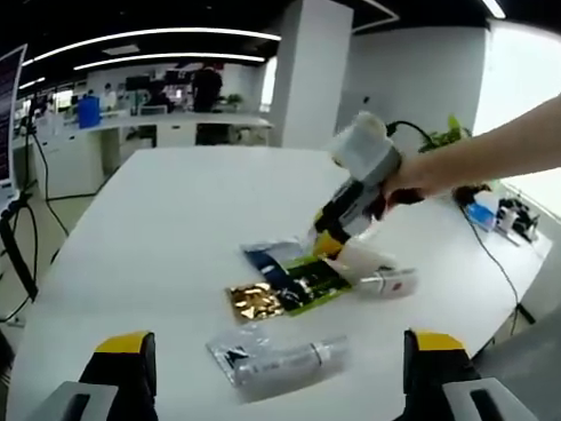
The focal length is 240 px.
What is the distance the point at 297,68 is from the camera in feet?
8.01

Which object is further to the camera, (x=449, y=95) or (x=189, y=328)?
(x=449, y=95)

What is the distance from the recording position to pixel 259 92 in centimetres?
511.9

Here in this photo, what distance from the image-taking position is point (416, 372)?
6.4 cm

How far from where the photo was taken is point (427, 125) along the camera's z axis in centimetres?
222.5

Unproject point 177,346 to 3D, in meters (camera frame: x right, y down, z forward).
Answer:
(-0.112, 0.145, 0.215)

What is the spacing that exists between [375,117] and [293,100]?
2.66m

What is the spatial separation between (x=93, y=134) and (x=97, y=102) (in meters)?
0.40

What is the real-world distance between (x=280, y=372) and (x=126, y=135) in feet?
14.72

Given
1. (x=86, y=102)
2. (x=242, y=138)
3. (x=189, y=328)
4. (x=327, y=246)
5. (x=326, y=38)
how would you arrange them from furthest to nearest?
(x=242, y=138) → (x=326, y=38) → (x=86, y=102) → (x=327, y=246) → (x=189, y=328)

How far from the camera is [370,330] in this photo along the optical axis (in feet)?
0.89

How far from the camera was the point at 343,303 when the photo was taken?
0.31 metres

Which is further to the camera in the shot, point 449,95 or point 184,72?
point 184,72

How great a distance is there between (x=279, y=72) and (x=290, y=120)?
0.72m

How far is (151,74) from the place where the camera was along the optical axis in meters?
4.04

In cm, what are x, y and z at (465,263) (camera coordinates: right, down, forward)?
(44.8, 11.6, 44.7)

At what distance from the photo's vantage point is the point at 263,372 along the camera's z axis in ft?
0.60

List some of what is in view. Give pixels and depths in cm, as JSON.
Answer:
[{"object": "plastic wrapper", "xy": [279, 359], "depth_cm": 19.6}, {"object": "green sachet", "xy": [321, 282], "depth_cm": 34.6}, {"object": "gold foil sachet", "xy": [251, 301], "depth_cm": 29.6}]
